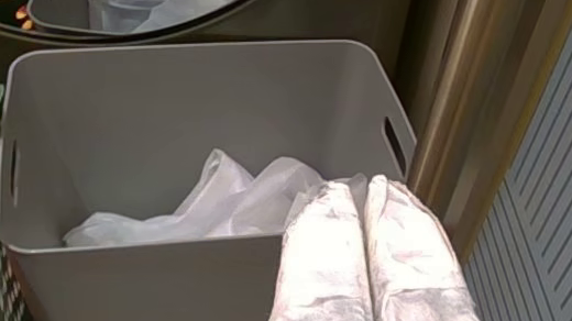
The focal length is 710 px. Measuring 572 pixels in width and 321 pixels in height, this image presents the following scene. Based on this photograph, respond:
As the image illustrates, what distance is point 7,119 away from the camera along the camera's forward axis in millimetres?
618

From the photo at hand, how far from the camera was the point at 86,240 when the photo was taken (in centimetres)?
80.0

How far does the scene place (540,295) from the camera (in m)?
0.367

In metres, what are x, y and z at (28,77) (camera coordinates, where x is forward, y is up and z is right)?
(0.693, 0.078, -0.246)

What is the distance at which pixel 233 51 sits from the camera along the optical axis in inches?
28.84

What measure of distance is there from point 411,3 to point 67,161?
1.330 ft

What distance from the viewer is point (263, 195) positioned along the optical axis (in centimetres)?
78.1

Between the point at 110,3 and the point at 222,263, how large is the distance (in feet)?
0.932

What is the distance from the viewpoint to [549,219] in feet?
1.193

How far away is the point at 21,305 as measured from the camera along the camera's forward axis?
0.598m

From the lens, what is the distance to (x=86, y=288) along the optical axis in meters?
0.560

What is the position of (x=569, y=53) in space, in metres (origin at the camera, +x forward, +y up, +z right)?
(0.352, 0.052, 0.139)

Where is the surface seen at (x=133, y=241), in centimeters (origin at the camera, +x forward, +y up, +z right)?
(80.0, -9.1, -17.1)

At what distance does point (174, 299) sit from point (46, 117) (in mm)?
256

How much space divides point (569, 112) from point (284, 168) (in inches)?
18.86

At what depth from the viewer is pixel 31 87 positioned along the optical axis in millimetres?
700

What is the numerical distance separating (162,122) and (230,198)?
110 mm
